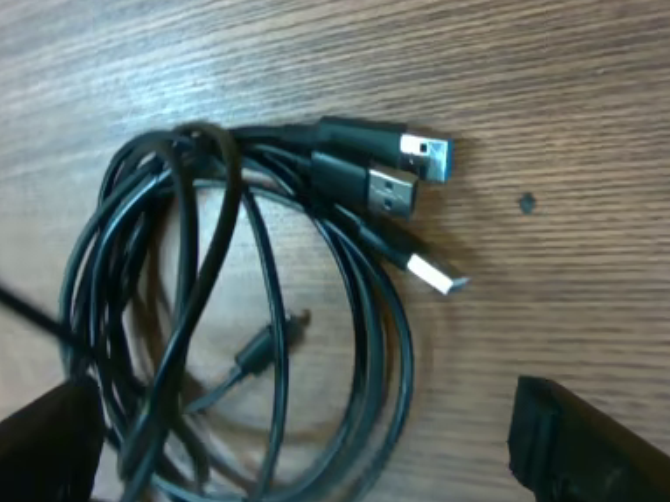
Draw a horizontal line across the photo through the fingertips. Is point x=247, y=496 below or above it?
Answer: Below
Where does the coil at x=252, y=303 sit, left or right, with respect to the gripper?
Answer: Left
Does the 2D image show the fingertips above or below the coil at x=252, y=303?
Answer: Below
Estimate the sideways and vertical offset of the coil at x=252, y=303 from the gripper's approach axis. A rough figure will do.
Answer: 2 cm left / 4 cm down
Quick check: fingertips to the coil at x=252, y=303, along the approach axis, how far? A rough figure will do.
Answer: 8 cm
